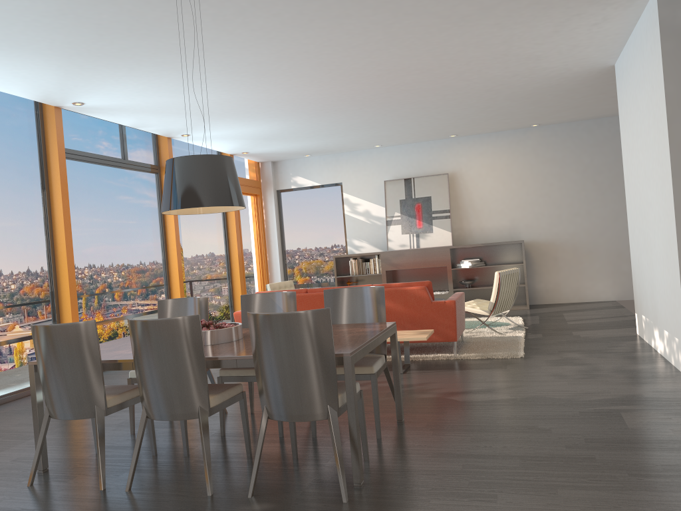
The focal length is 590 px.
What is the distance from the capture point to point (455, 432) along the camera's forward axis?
3870 millimetres

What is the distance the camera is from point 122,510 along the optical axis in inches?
121

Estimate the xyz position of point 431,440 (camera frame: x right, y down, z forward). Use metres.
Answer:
(0.58, 1.21, 3.77)

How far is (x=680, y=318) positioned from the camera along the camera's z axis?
191 inches

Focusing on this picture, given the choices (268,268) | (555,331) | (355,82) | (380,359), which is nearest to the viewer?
(380,359)

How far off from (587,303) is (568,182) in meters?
2.12

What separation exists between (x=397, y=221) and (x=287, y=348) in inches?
320

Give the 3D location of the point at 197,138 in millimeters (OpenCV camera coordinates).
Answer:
(-2184, -1718, 9027)

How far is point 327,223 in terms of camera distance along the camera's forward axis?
38.5ft

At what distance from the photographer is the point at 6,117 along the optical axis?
6.27 meters

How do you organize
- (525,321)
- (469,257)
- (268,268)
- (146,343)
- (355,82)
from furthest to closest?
(268,268), (469,257), (525,321), (355,82), (146,343)

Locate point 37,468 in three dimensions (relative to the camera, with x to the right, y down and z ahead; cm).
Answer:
(-193, 139, 376)

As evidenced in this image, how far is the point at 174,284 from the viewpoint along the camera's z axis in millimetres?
8808

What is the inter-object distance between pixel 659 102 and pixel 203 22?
3805 mm

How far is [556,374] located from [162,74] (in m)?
4.70

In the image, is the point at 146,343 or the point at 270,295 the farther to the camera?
the point at 270,295

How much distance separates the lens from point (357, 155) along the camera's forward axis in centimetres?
1143

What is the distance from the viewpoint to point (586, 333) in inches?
283

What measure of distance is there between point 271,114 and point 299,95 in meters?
0.96

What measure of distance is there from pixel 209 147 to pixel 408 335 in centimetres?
551

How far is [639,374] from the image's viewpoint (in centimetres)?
497

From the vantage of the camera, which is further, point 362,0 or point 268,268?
point 268,268

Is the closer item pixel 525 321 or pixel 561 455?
pixel 561 455
